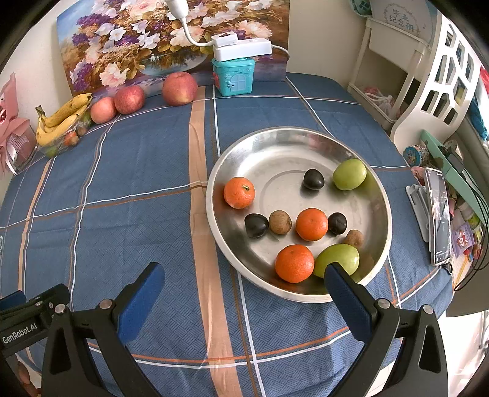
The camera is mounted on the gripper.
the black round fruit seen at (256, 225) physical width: 2.5cm
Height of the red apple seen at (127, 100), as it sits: 5.6cm
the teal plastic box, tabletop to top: 7.6cm
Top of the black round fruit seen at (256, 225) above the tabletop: 1.7cm
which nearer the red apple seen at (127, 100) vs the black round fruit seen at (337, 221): The black round fruit
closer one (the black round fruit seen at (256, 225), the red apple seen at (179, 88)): The black round fruit
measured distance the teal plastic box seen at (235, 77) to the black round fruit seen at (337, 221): 33.1cm
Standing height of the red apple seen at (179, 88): 6.2cm
